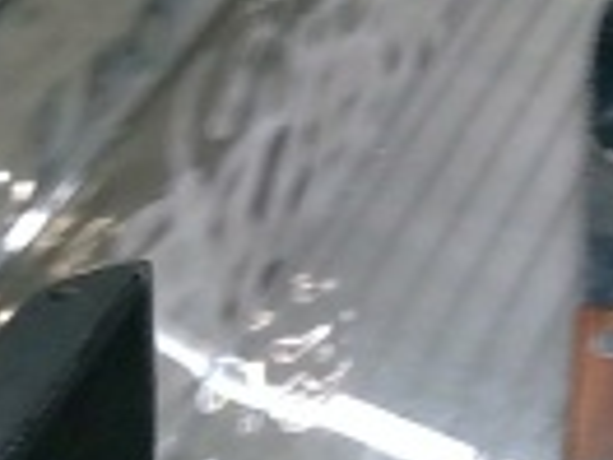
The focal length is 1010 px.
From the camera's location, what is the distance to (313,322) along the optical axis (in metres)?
0.220

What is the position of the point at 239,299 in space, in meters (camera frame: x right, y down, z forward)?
(-0.014, 0.015, 0.215)

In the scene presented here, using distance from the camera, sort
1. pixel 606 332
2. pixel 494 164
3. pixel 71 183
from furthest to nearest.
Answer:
pixel 494 164 → pixel 606 332 → pixel 71 183

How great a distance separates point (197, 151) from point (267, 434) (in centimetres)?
6.4

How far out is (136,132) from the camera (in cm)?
16.1

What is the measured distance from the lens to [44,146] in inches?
7.93

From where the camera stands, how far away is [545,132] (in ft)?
0.779

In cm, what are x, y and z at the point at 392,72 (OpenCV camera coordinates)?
(2.1, -3.7, 24.0)

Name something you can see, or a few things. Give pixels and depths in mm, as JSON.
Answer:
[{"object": "knife", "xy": [606, 397], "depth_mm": 198}]

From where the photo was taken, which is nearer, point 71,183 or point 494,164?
point 71,183

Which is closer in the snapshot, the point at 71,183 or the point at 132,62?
the point at 71,183

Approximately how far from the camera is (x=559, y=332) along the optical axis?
20.9 centimetres

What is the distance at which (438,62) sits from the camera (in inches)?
10.08

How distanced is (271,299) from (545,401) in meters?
0.064

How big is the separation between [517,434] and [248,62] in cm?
8.9

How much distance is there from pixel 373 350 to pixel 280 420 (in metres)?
0.024

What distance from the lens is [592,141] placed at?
23.3 centimetres

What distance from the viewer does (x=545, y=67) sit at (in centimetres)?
24.9
